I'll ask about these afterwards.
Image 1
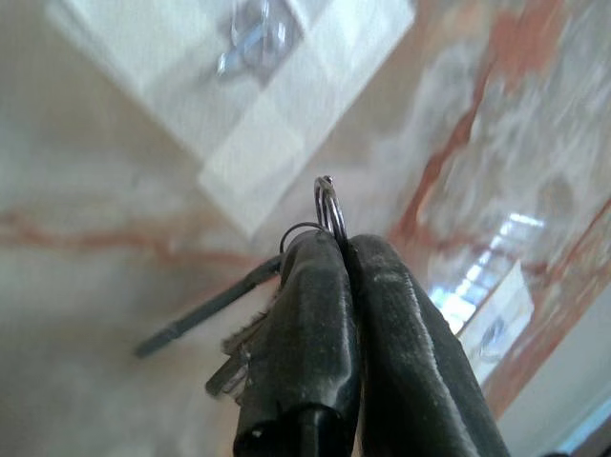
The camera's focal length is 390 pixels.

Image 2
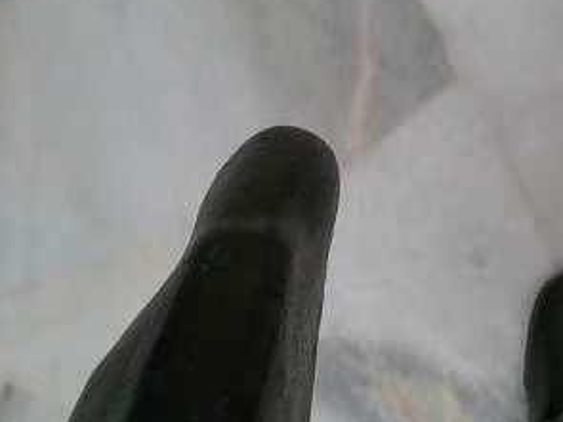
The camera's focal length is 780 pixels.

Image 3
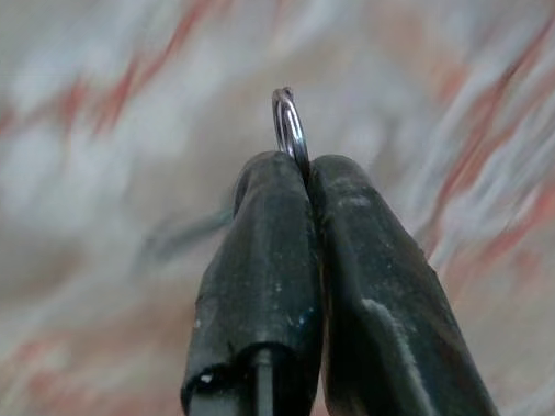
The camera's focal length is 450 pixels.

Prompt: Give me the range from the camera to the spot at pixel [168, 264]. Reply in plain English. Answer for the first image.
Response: The spot at pixel [168, 264] has a depth from the camera of 5.5 inches.

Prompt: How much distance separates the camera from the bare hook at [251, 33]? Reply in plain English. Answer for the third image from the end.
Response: The bare hook at [251, 33] is at a depth of 4.8 inches.

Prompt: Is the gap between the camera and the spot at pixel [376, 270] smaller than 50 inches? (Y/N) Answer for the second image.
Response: Y.

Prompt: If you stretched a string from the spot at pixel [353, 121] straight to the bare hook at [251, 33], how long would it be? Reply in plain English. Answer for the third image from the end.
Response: The real-world distance between the spot at pixel [353, 121] and the bare hook at [251, 33] is approximately 2.2 inches.

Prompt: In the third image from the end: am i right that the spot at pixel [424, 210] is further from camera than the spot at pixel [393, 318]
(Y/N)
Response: Y.

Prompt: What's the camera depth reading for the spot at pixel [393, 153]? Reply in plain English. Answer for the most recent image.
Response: The spot at pixel [393, 153] has a depth from the camera of 9.7 inches.

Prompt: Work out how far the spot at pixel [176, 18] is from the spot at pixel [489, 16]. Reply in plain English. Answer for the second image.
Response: The segment joining the spot at pixel [176, 18] and the spot at pixel [489, 16] has a length of 11.3 inches.

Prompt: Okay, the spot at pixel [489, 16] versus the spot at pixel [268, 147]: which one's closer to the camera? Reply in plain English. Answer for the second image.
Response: Of the two, the spot at pixel [489, 16] and the spot at pixel [268, 147], the one nearest the camera is the spot at pixel [268, 147].

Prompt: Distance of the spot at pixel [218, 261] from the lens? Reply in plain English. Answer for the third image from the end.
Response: The distance from the camera to the spot at pixel [218, 261] is 5.9 inches.

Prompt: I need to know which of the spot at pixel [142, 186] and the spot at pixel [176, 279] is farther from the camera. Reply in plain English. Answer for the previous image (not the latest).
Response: Of the two, the spot at pixel [142, 186] and the spot at pixel [176, 279], the farther is the spot at pixel [142, 186].

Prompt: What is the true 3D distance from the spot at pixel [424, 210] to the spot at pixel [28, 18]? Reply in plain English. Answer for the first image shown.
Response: The spot at pixel [28, 18] lies at a distance from the spot at pixel [424, 210] of about 7.2 inches.

